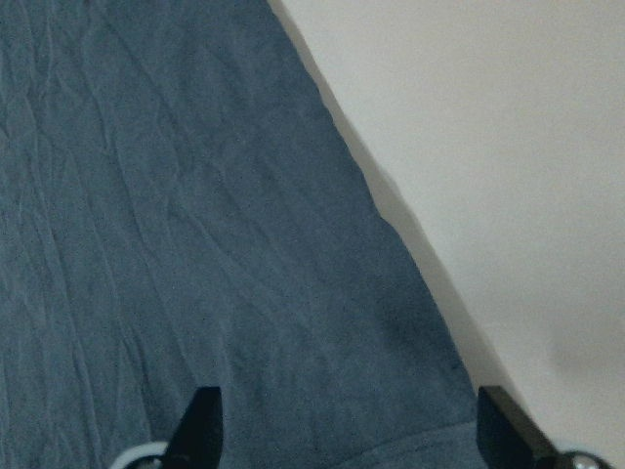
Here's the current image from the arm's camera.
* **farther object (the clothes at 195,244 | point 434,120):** the clothes at 195,244
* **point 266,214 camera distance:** 22.8 cm
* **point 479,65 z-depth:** 19.8 cm
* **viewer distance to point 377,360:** 19.2 cm
